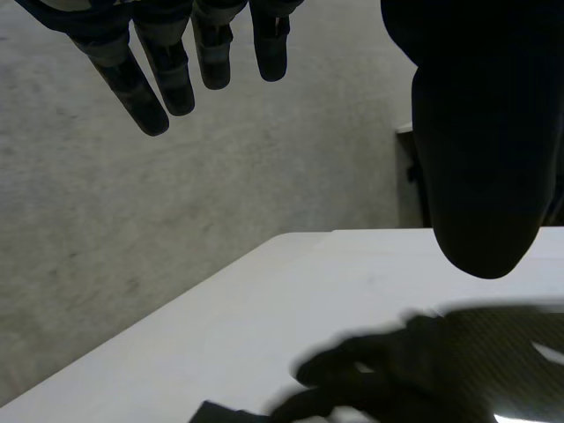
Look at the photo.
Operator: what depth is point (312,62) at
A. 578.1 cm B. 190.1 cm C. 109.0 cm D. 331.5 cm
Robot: C. 109.0 cm
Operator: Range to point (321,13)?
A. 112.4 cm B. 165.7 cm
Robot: A. 112.4 cm
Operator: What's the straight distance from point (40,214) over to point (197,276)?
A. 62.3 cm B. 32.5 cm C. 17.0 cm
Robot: B. 32.5 cm
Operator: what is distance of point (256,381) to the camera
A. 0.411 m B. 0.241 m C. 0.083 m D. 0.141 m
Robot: A. 0.411 m
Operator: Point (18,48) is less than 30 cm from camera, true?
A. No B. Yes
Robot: A. No
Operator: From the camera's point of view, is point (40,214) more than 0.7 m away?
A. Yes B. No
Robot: B. No
